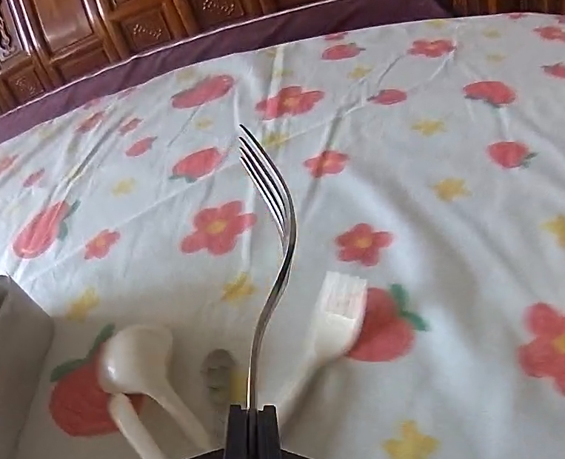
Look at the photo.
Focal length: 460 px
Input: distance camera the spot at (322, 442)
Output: Looks like 0.199m.
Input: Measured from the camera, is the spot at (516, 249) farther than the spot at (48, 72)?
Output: nope
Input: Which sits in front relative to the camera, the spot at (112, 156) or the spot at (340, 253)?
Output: The spot at (340, 253) sits closer.
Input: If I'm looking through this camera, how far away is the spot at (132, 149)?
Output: Its depth is about 0.479m.
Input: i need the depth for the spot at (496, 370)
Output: Looks like 0.201m.
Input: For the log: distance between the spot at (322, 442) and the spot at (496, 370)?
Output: Straight line: 0.094m.
